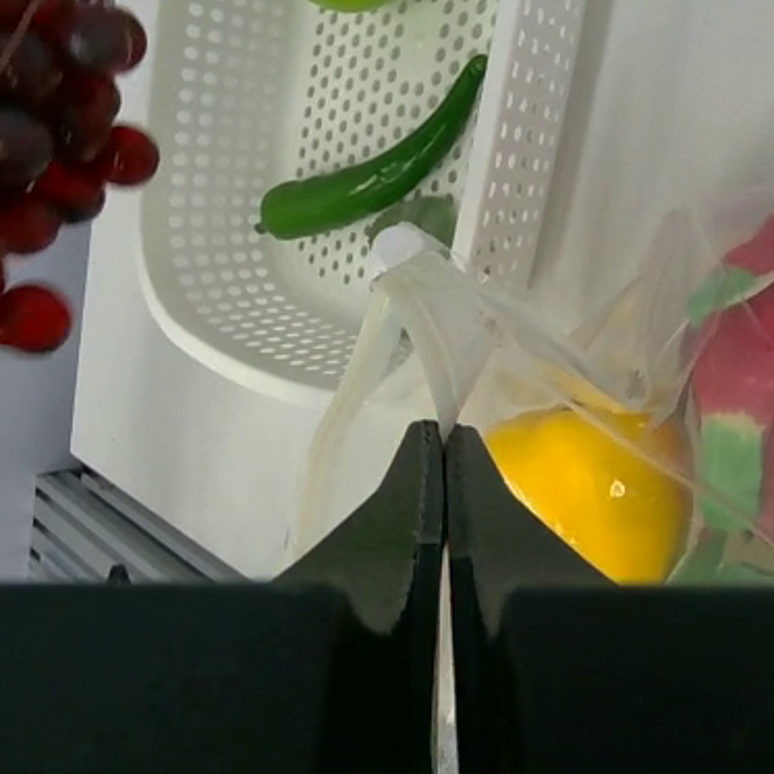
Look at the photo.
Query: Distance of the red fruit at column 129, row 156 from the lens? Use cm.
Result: 21.2 cm
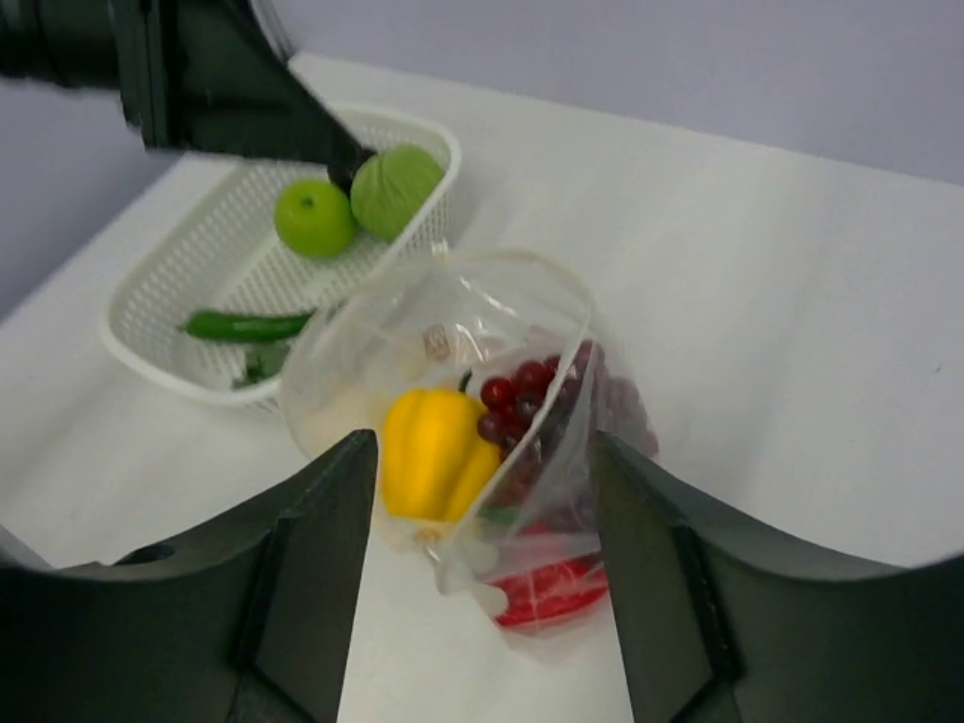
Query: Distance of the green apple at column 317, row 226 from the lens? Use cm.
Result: 57.4 cm
